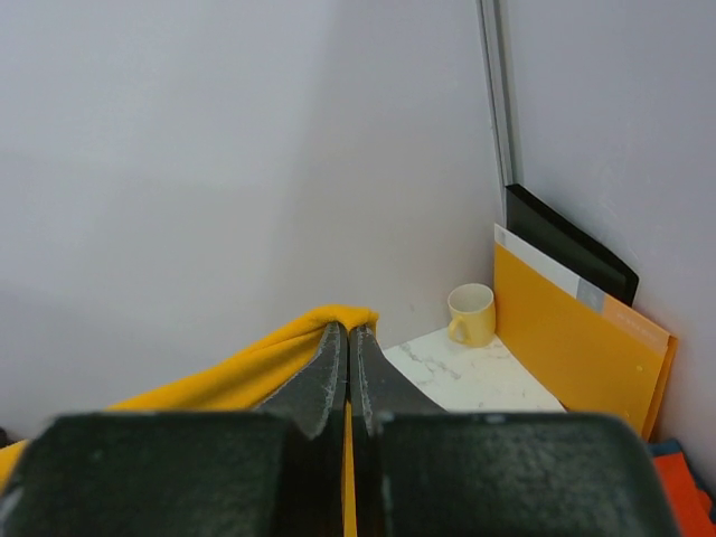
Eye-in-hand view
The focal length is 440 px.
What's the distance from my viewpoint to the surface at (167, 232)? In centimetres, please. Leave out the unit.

67.6

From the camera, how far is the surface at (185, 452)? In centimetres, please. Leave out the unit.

3.2

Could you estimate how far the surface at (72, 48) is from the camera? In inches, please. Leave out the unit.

20.9

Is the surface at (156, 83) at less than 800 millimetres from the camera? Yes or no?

yes

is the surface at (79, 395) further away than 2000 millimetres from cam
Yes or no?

no

